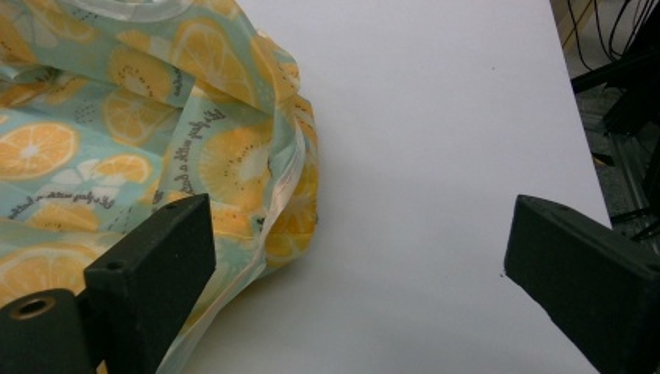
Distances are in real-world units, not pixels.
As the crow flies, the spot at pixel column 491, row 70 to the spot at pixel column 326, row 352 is twenty-four centimetres.
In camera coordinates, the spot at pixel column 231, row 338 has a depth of fourteen centimetres.
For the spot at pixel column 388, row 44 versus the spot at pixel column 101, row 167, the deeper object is the spot at pixel column 388, row 44.
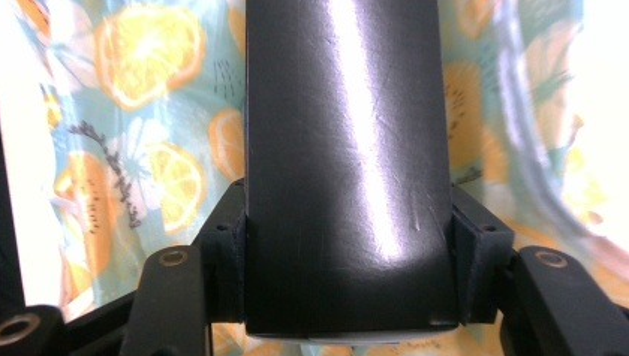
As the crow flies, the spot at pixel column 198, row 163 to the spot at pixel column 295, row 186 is six centimetres.
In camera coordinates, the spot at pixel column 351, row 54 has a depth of nine centimetres.
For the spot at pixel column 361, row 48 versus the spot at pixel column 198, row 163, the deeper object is the spot at pixel column 198, row 163.
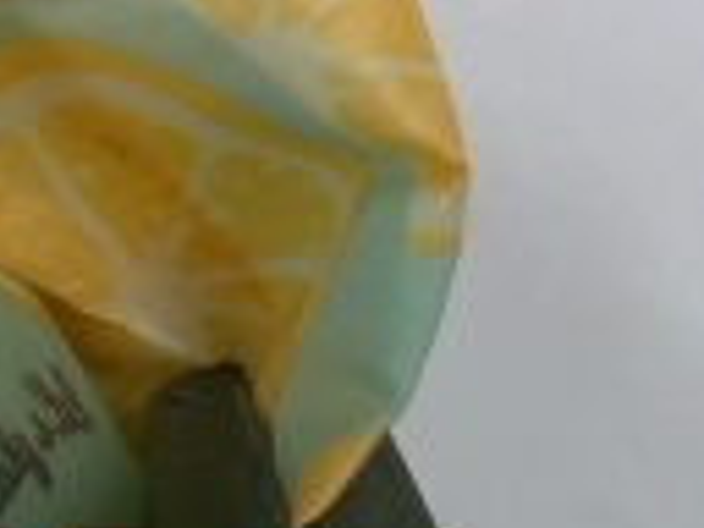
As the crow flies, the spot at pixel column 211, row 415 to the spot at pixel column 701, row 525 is seven centimetres.
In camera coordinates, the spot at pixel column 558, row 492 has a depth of fourteen centimetres.
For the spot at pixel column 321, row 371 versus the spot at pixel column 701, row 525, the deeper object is the spot at pixel column 701, row 525.
